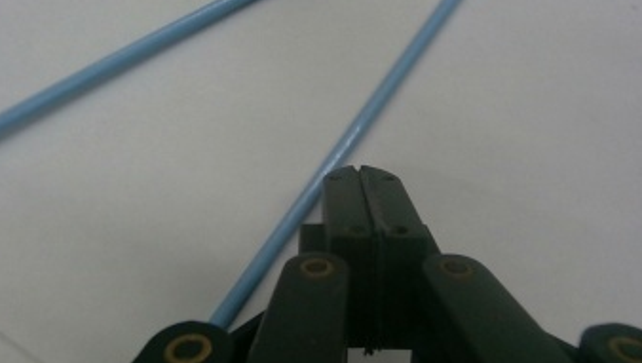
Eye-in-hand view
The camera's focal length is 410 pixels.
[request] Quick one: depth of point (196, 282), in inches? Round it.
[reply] 4 inches
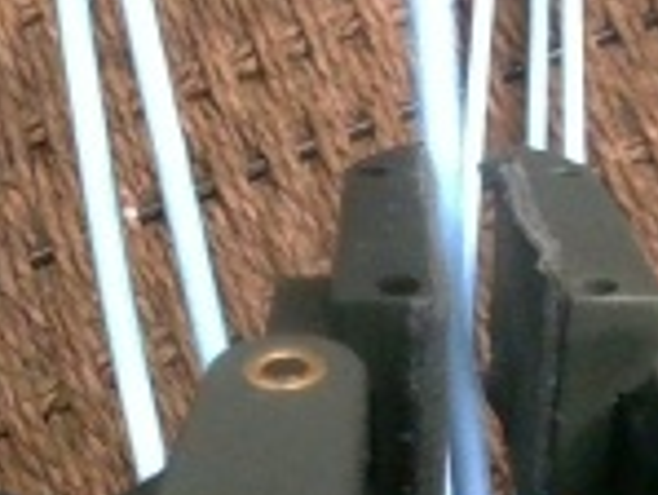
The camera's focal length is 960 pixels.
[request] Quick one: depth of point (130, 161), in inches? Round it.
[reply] 8 inches
